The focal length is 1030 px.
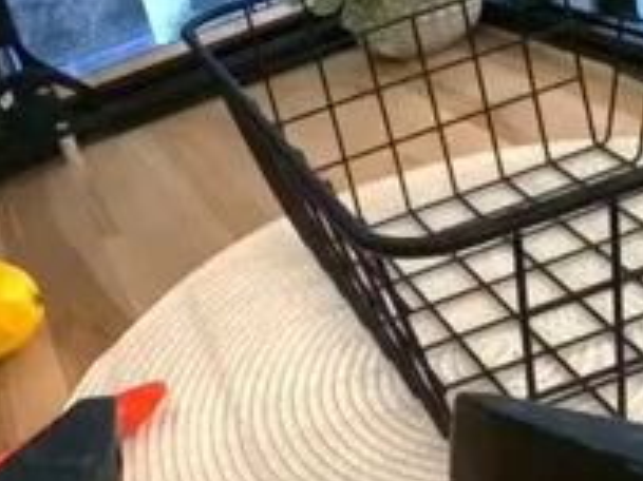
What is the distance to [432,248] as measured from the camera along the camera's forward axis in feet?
0.768

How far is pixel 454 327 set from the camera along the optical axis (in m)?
0.430

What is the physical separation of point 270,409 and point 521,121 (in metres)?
0.271

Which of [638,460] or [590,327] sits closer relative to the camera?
[638,460]

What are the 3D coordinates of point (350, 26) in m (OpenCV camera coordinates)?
(0.017, -0.145, 0.708)

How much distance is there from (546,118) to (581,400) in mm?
264

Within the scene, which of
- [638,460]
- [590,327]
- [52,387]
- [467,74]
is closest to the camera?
[638,460]

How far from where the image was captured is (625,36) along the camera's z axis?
25.38 inches

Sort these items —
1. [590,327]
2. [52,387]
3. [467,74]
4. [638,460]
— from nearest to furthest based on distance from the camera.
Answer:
[638,460]
[590,327]
[52,387]
[467,74]

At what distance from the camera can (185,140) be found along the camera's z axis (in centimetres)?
70.5

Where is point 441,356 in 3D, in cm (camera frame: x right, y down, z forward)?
(4.7, 4.6, 41.8)

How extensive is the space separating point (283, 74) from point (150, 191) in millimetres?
186

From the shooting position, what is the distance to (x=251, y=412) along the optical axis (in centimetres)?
41.1

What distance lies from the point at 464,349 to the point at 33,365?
0.206 m

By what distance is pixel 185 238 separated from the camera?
0.571 metres

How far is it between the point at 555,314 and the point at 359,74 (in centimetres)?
35.9

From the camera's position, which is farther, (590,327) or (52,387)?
(52,387)

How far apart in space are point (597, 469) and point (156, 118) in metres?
0.701

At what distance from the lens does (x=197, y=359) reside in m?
0.455

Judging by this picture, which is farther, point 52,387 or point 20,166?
point 20,166

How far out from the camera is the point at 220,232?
1.852 feet

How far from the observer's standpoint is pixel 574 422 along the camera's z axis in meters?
0.095

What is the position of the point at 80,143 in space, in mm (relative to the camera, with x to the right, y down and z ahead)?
(-179, -72, 748)
